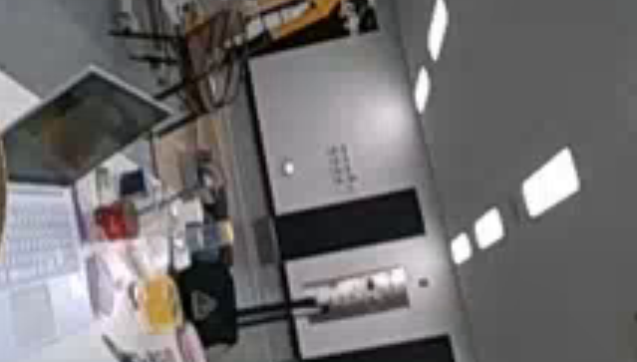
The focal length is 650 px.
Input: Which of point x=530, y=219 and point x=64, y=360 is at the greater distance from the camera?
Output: Point x=530, y=219.
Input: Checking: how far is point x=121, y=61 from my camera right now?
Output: Approximately 12.9 ft.
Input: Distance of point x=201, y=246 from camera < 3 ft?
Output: No.
